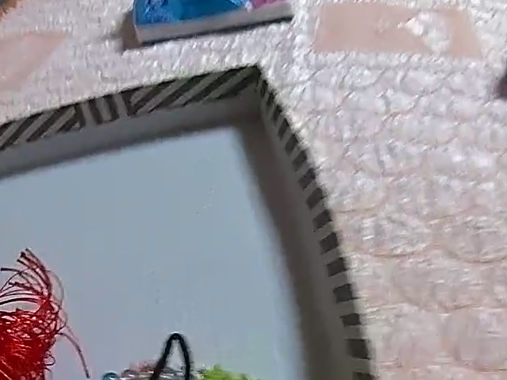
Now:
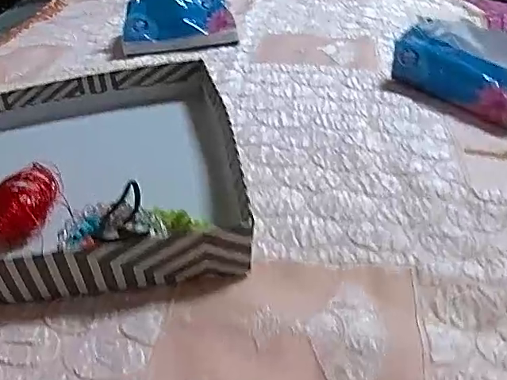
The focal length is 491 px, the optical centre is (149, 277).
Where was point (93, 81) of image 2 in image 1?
[97, 106]
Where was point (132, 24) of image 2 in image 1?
[145, 1]
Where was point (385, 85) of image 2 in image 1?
[500, 88]
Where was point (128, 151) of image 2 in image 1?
[160, 225]
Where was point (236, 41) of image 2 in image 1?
[289, 16]
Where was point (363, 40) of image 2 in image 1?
[451, 10]
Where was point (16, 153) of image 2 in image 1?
[2, 222]
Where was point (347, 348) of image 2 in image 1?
out of view
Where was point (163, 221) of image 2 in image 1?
out of view
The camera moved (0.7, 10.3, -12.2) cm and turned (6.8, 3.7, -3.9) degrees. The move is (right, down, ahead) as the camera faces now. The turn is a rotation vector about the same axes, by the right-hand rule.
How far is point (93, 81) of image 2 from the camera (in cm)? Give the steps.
In image 1: (97, 106)
Lens distortion: too large to triangulate
Estimated depth ≈ 40.6 cm
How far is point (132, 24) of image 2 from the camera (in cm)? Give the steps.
In image 1: (145, 1)
Lens distortion: too large to triangulate
Estimated depth ≈ 50.6 cm
